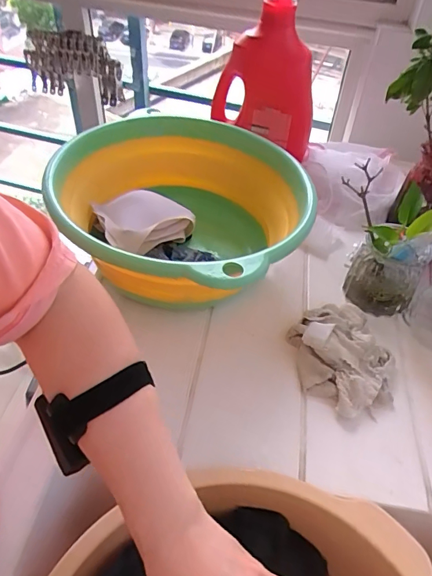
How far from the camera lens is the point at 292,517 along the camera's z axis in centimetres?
45.0

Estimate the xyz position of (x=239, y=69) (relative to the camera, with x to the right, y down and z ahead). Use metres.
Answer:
(0.042, -0.390, 0.763)

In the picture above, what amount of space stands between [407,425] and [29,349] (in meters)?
0.43

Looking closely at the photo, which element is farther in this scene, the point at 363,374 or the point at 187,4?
the point at 187,4

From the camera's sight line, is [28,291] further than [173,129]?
No

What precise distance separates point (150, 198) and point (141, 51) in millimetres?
919

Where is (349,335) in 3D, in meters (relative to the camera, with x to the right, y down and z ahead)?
(0.177, 0.063, 0.567)

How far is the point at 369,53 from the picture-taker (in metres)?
0.98

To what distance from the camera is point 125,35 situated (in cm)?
126.2

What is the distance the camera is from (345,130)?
1100 millimetres

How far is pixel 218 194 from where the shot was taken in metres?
0.75

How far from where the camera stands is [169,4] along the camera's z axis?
105.7cm

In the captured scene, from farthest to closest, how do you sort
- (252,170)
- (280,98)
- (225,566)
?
(280,98), (252,170), (225,566)

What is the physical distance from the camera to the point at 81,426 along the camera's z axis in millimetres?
323

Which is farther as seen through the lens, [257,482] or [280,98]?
[280,98]

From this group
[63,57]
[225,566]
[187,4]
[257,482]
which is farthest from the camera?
[63,57]

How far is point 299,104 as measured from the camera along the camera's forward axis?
0.79 m

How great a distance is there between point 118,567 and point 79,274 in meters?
0.26

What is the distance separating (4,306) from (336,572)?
434 mm

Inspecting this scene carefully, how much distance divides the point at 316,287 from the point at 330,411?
0.723 ft

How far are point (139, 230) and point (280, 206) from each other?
0.22m

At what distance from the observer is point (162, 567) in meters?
0.30

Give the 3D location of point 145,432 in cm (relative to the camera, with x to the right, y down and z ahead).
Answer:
(-5.4, 11.0, 32.6)
